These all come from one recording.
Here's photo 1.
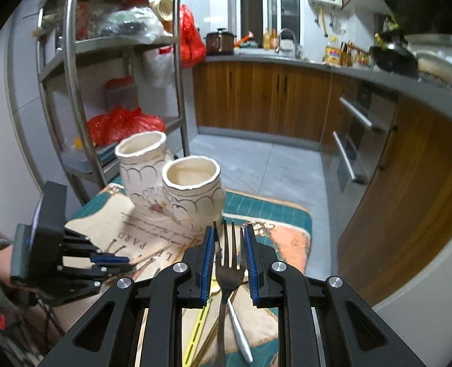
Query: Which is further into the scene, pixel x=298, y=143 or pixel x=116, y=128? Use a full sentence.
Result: Of the two, pixel x=298, y=143 and pixel x=116, y=128, the farther is pixel x=298, y=143.
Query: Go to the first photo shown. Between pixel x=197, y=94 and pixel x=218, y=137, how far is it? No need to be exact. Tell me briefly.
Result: The distance from pixel x=218, y=137 to pixel x=197, y=94 is 468 mm.
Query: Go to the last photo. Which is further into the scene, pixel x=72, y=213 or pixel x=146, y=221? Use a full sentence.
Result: Measured from the camera, the farther of pixel x=72, y=213 and pixel x=146, y=221 is pixel x=72, y=213.
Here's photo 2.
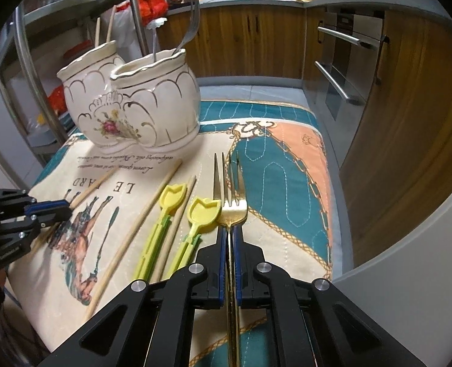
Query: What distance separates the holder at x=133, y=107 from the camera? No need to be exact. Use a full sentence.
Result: Looking through the camera, the holder at x=133, y=107 is about 142 mm away.
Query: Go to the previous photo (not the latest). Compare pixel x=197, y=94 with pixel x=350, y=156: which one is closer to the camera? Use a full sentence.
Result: When pixel x=197, y=94 and pixel x=350, y=156 are compared by distance to the camera, the closer is pixel x=350, y=156.
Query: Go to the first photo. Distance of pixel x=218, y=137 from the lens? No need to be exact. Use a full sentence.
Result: By my estimate, pixel x=218, y=137 is 1790 mm from the camera.
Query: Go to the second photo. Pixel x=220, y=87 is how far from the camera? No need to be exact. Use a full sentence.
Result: Relative to the camera, pixel x=220, y=87 sits at a depth of 1455 mm.
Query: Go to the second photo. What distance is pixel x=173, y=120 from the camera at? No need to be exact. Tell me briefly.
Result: The z-distance from the camera to pixel x=173, y=120 is 164 mm.
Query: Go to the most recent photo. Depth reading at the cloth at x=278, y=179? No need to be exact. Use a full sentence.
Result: Looking through the camera, the cloth at x=278, y=179 is about 155 mm away.
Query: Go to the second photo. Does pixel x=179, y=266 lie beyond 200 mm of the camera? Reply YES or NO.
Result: NO
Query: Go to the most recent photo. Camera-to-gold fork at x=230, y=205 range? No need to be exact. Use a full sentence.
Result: By my estimate, the gold fork at x=230, y=205 is 143 mm from the camera.
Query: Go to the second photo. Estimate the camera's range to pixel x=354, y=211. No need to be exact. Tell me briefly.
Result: The image puts pixel x=354, y=211 at a depth of 491 mm.
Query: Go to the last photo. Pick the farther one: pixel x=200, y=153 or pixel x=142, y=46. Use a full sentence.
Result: When pixel x=200, y=153 and pixel x=142, y=46 are compared by camera distance, the farther is pixel x=142, y=46.
